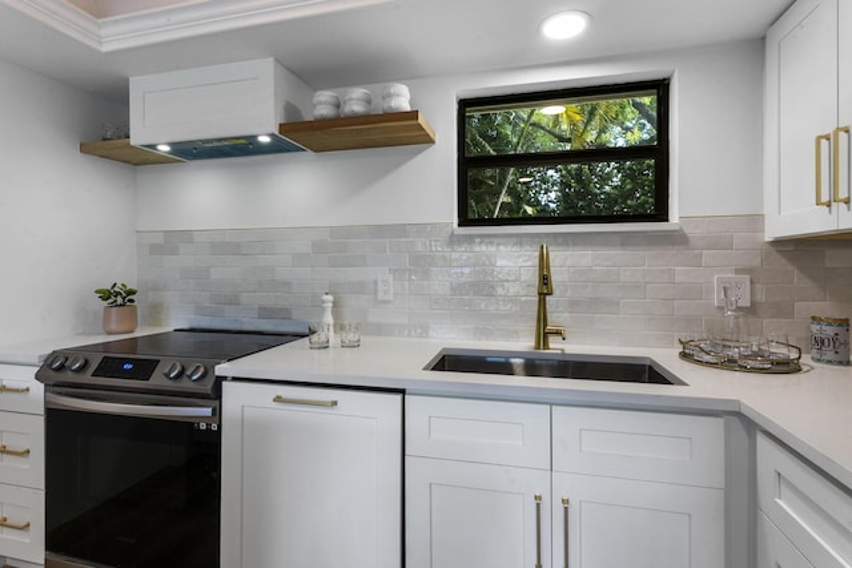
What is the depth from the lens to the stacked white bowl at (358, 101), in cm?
176.0
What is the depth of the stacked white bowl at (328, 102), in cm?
179.0
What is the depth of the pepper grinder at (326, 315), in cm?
194.7
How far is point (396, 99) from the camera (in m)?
1.719
